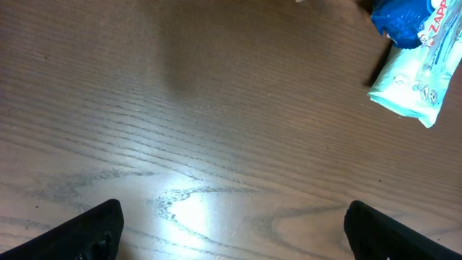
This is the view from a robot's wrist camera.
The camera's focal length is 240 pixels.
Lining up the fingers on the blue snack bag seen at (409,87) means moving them 6.4 inches to the right and 0.5 inches up.
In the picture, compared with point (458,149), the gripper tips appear lower.
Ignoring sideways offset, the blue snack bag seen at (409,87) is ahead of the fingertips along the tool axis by 5.4 inches.
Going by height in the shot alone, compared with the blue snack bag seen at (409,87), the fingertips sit lower.
